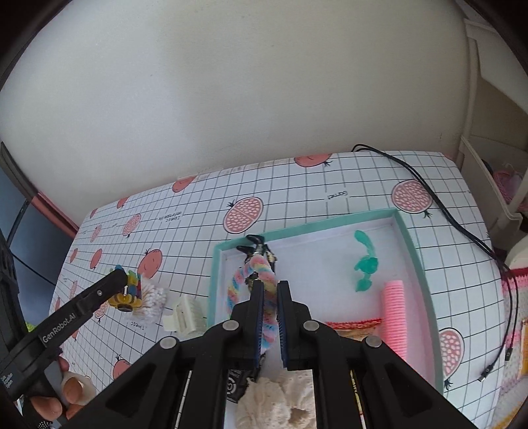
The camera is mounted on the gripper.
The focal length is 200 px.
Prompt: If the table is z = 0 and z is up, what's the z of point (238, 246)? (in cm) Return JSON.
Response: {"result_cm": 2.9}

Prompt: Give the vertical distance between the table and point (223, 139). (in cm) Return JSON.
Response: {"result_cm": 3.2}

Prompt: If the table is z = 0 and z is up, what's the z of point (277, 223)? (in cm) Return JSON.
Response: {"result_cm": 0.0}

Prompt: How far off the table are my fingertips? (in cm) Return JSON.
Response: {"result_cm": 10.1}

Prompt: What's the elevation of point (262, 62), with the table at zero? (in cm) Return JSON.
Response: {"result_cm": 17.3}

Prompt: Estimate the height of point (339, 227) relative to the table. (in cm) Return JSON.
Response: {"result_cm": 1.6}

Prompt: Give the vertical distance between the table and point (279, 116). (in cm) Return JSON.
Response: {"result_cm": 5.3}

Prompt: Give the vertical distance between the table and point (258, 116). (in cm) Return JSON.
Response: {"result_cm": 6.3}

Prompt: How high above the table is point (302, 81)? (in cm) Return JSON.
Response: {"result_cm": 11.8}

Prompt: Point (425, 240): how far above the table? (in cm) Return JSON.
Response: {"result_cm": 0.0}

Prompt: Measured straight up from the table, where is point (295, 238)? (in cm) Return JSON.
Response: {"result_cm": 1.5}

